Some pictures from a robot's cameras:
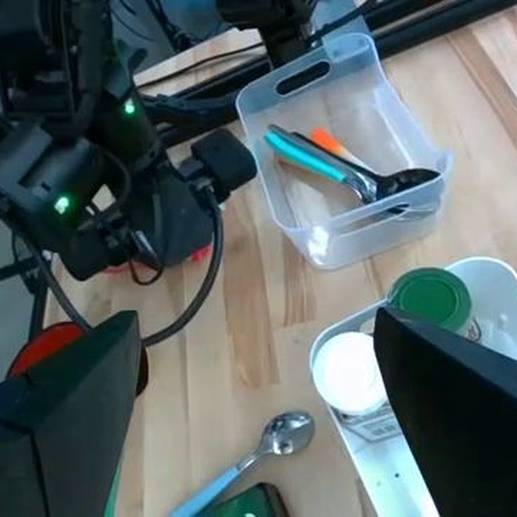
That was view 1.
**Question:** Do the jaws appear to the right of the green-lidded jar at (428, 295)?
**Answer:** No.

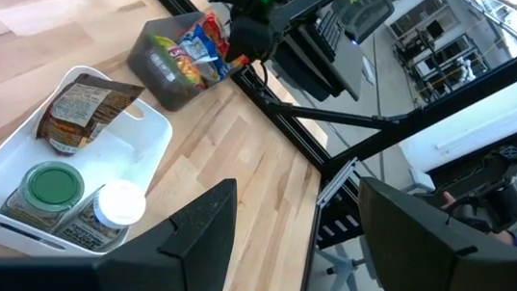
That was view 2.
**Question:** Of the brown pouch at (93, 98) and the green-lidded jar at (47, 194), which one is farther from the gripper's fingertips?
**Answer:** The brown pouch.

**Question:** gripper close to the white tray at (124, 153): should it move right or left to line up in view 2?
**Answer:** Left.

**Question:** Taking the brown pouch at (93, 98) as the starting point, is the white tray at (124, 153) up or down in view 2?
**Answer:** Down.

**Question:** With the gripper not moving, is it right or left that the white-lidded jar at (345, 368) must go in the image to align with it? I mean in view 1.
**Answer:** Left.

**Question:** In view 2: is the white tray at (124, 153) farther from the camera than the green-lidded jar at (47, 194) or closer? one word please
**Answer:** Farther.

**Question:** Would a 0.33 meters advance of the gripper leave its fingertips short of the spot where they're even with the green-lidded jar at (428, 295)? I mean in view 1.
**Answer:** No.

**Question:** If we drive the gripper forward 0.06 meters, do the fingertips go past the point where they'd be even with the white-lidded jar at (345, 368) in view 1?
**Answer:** No.

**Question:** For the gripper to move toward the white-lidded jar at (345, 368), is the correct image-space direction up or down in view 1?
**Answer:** Down.

